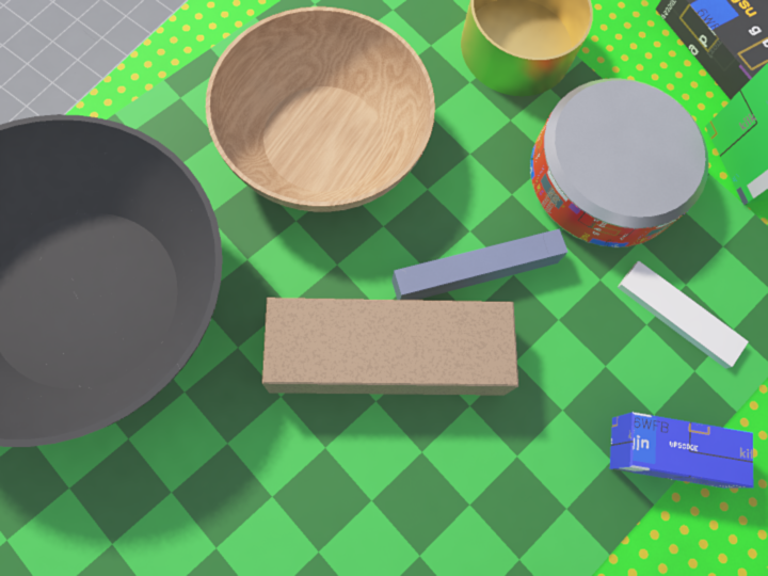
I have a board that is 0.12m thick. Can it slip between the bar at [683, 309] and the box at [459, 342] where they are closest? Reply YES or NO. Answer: NO
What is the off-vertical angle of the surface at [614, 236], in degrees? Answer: 0
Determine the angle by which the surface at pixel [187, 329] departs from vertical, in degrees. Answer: 35
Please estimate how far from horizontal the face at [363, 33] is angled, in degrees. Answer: 73
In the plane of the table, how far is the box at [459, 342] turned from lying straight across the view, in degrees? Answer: 0
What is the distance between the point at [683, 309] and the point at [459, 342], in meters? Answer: 0.13
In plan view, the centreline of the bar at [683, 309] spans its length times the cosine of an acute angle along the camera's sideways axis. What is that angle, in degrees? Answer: 39
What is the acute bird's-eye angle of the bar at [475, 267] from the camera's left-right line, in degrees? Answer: 16
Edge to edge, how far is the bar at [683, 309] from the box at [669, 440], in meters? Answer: 0.03
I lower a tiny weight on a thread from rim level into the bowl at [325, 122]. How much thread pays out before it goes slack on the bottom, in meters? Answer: 0.03
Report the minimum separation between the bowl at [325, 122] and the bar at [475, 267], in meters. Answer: 0.04
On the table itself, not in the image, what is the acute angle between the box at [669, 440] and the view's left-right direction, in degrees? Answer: 9
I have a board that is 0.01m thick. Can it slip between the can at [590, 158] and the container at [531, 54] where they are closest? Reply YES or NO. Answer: YES
